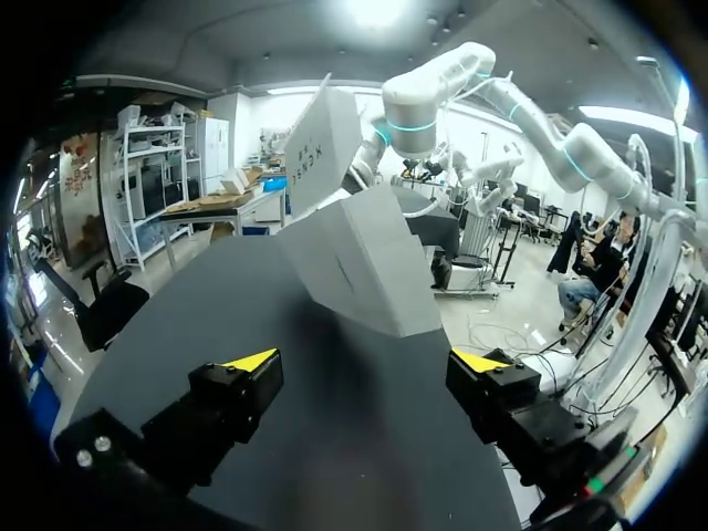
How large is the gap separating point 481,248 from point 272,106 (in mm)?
4584

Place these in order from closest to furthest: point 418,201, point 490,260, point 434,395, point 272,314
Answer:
point 434,395
point 272,314
point 418,201
point 490,260

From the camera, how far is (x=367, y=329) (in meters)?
0.418

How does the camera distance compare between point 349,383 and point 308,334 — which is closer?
point 349,383

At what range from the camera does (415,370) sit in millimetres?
338

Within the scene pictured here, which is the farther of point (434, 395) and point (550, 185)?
point (550, 185)

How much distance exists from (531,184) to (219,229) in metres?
5.645

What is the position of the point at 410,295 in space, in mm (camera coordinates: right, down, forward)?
(39, 19, 193)

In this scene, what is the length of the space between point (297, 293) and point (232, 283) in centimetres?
17.8

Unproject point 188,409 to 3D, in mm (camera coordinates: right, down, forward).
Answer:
(-58, 45, 50)

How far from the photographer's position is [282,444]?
0.212 metres

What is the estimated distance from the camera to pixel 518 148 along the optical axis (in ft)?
3.399

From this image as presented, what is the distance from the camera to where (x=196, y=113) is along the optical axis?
2132mm

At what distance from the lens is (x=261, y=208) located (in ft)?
10.856

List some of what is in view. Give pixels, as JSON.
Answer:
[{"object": "box", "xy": [360, 260]}]

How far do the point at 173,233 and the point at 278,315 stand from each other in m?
3.144

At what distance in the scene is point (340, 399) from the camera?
28.3 centimetres

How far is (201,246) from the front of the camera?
242.8 cm
